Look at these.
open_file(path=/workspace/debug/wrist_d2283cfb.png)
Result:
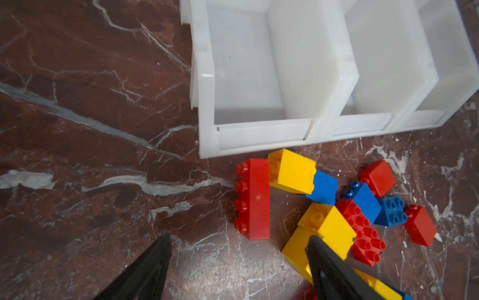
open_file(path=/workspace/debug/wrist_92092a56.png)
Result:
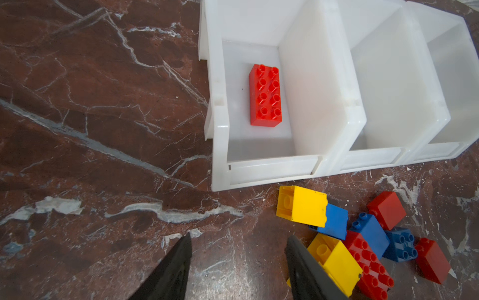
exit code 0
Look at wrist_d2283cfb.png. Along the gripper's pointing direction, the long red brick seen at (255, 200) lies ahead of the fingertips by 5.0 cm.
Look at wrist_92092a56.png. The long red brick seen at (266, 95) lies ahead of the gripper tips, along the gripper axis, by 13.1 cm.
